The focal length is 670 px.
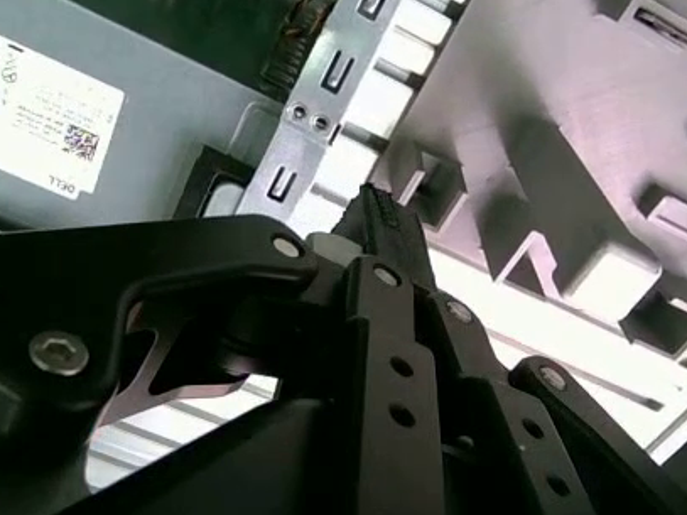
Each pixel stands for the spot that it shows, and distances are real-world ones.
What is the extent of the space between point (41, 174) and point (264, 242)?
13.1cm

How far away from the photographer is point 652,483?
102 millimetres

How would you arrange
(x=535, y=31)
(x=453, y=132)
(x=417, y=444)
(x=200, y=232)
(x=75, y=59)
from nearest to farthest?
(x=417, y=444), (x=200, y=232), (x=75, y=59), (x=535, y=31), (x=453, y=132)

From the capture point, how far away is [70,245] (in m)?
0.093

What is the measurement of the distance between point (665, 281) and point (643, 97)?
108 millimetres

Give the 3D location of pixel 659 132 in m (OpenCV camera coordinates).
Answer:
(0.168, -0.066, 0.358)

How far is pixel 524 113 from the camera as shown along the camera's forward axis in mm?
356

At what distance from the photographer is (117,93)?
0.200 meters

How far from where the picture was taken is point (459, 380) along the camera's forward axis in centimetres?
10.9

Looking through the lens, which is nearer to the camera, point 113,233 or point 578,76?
point 113,233

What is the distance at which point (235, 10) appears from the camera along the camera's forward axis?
322 mm

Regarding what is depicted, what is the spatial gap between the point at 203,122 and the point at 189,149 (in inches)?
0.40

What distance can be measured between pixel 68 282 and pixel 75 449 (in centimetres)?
2.2

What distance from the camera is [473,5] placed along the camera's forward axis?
33.0cm

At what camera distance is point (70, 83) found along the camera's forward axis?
0.199m

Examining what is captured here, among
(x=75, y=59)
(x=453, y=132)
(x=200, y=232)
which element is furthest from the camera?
(x=453, y=132)

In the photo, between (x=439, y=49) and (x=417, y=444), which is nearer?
(x=417, y=444)

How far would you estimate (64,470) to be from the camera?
7.6 cm

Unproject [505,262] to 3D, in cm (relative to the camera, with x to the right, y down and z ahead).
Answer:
(8.7, 0.3, 36.0)

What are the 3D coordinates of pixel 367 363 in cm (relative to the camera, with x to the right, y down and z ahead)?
(0.3, 1.5, 9.3)

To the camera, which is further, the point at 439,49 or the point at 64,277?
the point at 439,49

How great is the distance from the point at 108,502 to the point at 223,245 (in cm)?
5.3

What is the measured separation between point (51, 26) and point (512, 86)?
23.4 cm
